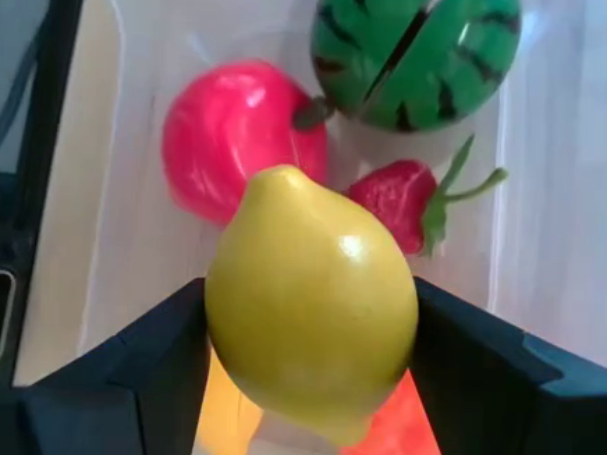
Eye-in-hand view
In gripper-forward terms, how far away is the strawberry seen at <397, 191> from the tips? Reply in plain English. Only counting the approach direction, the strawberry seen at <397, 191> is forward of the fingertip plane by 4.8 centimetres.
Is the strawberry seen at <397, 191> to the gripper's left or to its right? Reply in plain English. With respect to the fingers, the strawberry seen at <397, 191> is located on the right.
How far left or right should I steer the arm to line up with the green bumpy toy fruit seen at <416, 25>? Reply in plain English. The left-right offset of the green bumpy toy fruit seen at <416, 25> with respect to the end effector is 3.3 centimetres right.
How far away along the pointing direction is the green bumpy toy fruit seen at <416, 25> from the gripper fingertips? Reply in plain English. The fingertips would draw even with the green bumpy toy fruit seen at <416, 25> after a forward move of 4.5 centimetres.
